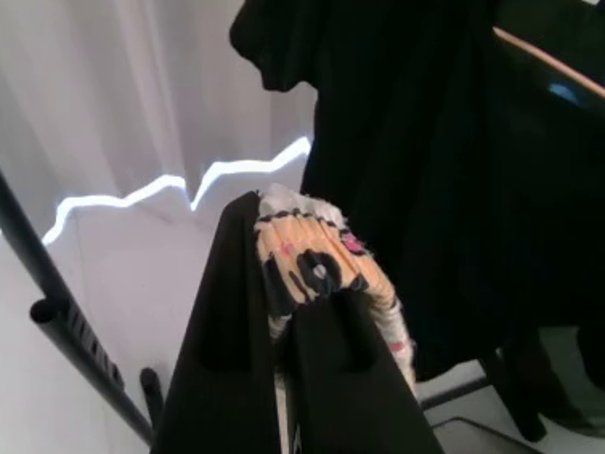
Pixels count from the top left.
In this photo, of the spot at (x=368, y=100) and the spot at (x=584, y=45), the more distant one is the spot at (x=368, y=100).
Checking the spot at (x=445, y=145) against the spot at (x=58, y=161), the one with less depth is the spot at (x=445, y=145).
Checking the spot at (x=182, y=188) against the spot at (x=430, y=64), the farther from the camera turns out to be the spot at (x=182, y=188).
The direct distance between the spot at (x=557, y=405) and the spot at (x=445, y=145) works out to 0.812m.
The distance between the lens and the spot at (x=557, y=405) is 1.082m.
As the crow flies, the spot at (x=368, y=100) to the spot at (x=58, y=161) is 0.942m.
A straight line from the spot at (x=182, y=188) to the spot at (x=430, y=64) would be 1.040m long.
